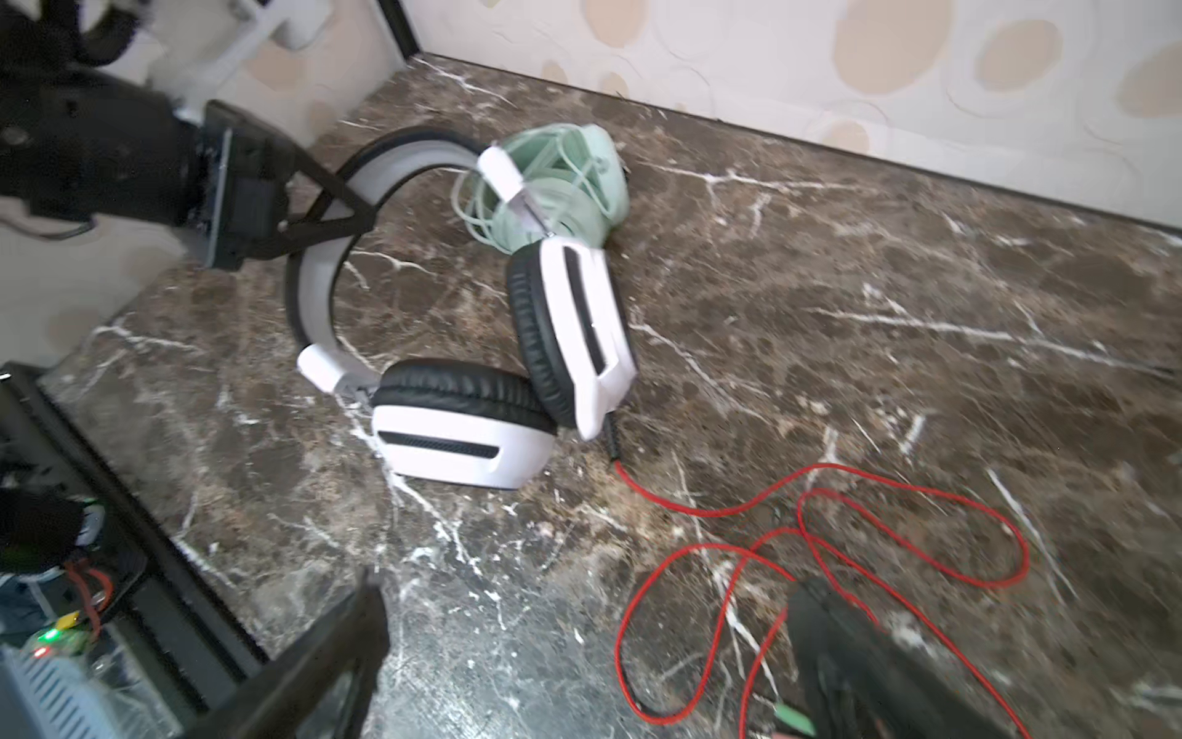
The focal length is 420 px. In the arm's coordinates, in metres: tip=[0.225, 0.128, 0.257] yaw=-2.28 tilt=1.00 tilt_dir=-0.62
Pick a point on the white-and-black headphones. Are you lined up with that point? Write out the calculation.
White-and-black headphones: pixel (465, 422)
Where the gripper would land, going straight down: (631, 615)
Gap right in the picture: about -0.063 m
Gap up in the picture: about 0.071 m
Picture right, in the arm's axes = (cos(yaw), sin(yaw)) = (cos(-2.28), sin(-2.28)) = (-0.651, -0.759)
Picture up, in the arm's axes = (-sin(yaw), cos(yaw)) = (0.759, -0.651)
Move = gap right * picture right + gap up * picture up = -0.063 * (-0.651, -0.759) + 0.071 * (0.759, -0.651) = (0.095, 0.002) m
Target = tip + move = (0.225, 0.128) + (0.095, 0.002) = (0.320, 0.130) m
Distance to move = sqrt(0.095^2 + 0.002^2) = 0.095 m
Lined up (within 0.02 m)? 0.095 >= 0.02, so no
